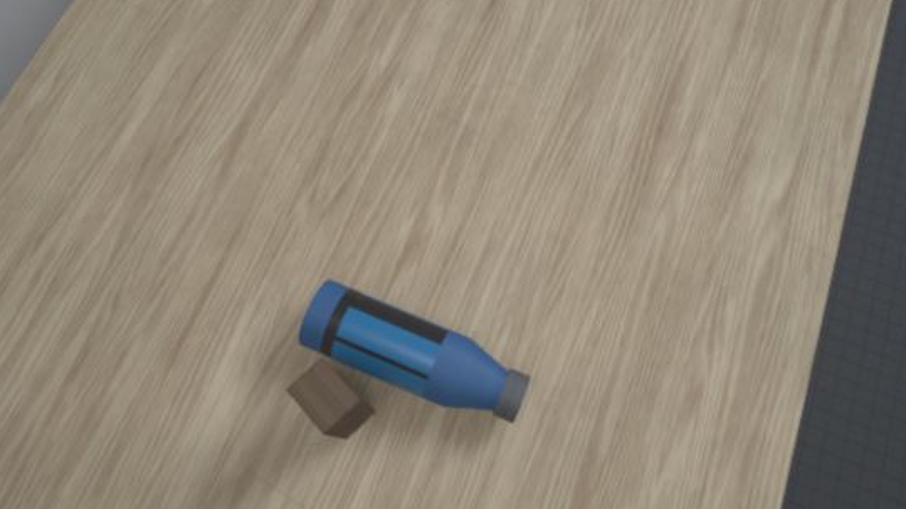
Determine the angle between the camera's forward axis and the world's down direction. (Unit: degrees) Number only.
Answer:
17
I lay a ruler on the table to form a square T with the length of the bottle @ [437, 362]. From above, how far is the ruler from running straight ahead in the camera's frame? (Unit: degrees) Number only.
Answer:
23
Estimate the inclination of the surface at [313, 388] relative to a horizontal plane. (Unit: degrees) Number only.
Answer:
0
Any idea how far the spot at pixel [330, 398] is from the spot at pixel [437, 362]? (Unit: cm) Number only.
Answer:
7.2
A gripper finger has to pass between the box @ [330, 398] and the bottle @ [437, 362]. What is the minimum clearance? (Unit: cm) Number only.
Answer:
0.5
